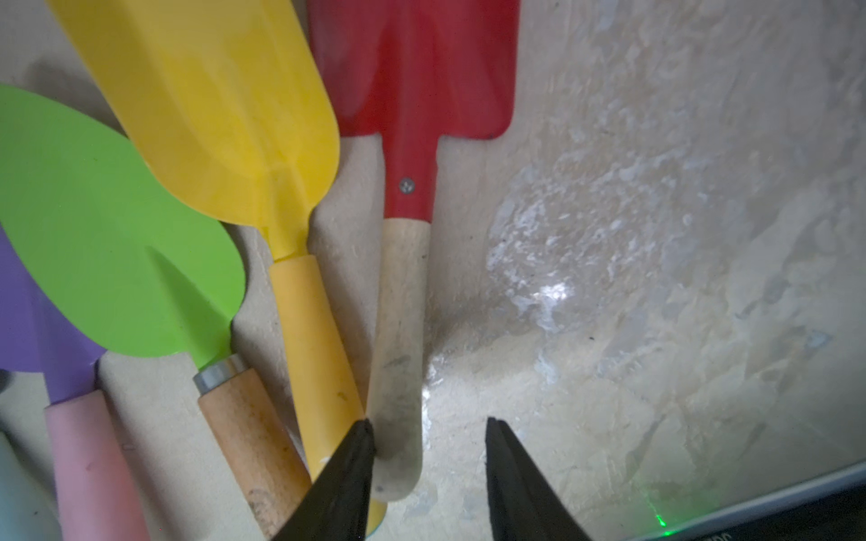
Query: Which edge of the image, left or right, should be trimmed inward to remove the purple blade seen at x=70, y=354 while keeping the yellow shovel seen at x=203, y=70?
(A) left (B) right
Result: A
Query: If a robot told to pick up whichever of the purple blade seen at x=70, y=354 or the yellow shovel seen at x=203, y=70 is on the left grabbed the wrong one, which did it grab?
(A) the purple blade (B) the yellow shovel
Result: B
